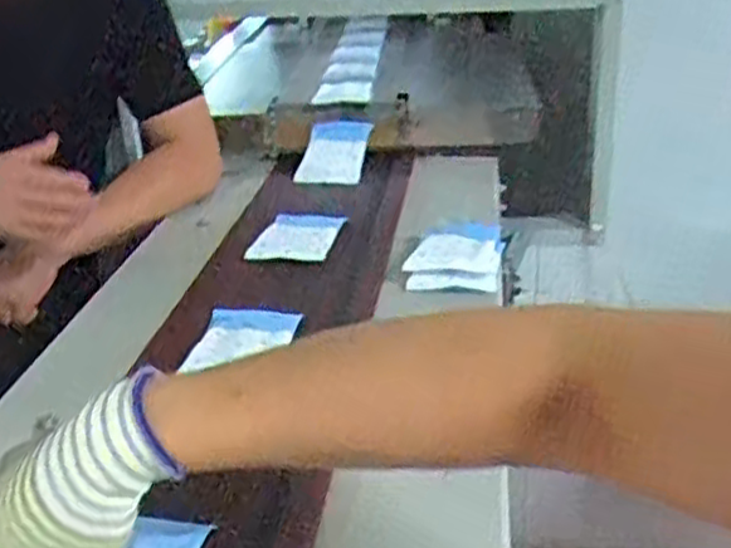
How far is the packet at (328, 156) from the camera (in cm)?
119.2
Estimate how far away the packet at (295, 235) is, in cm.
96.1
